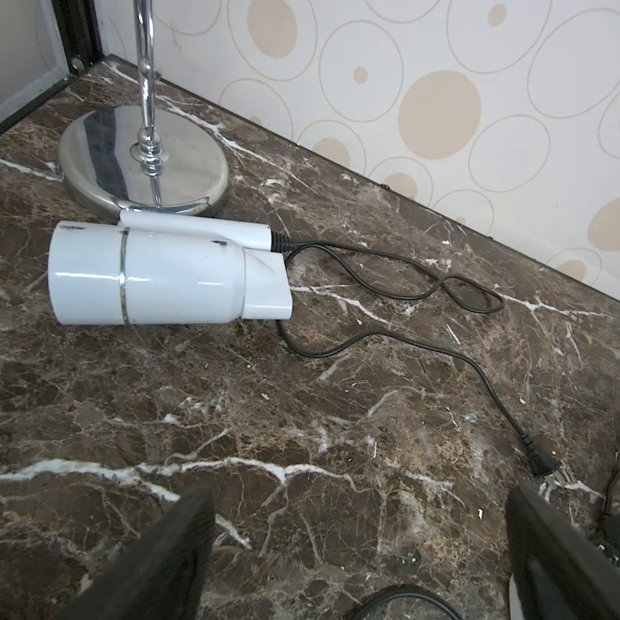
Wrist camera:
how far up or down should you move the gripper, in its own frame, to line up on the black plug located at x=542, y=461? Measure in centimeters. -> 19.0 centimeters down
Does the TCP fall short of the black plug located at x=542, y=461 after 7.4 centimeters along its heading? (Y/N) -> Y
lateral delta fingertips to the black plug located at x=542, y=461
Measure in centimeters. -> 18.2 centimeters to the right
